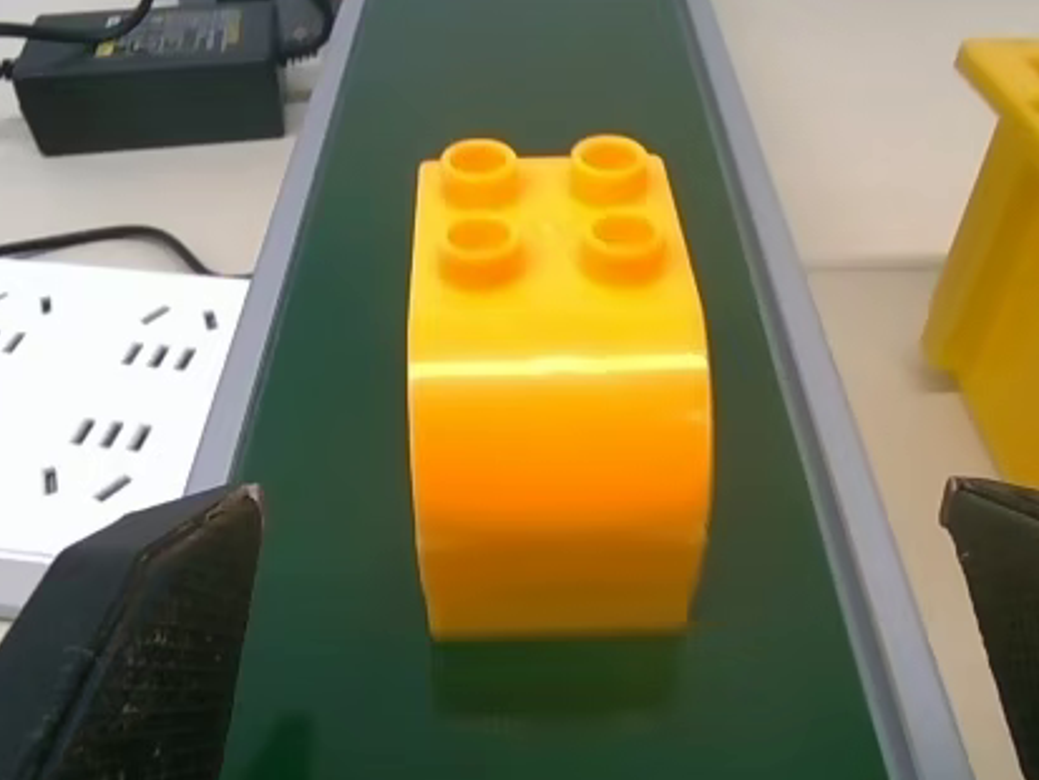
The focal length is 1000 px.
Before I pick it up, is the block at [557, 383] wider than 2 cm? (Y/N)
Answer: Y.
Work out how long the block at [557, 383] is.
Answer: Roughly 6.3 cm.
